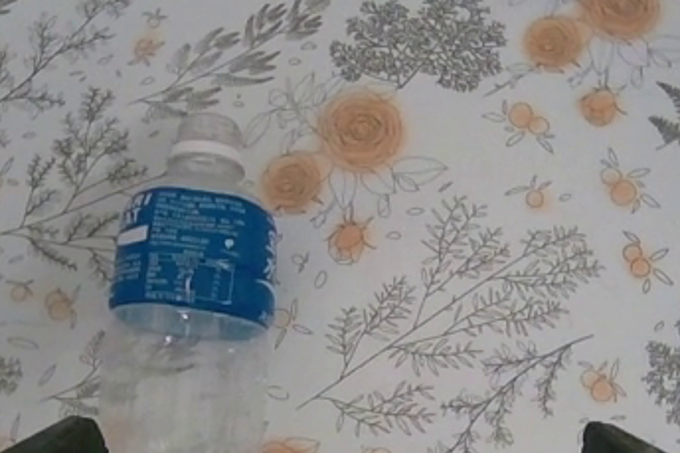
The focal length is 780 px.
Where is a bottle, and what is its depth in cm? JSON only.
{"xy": [184, 355], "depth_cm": 34.8}
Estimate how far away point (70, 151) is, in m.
0.363
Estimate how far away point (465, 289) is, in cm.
35.8
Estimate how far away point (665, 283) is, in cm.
36.1
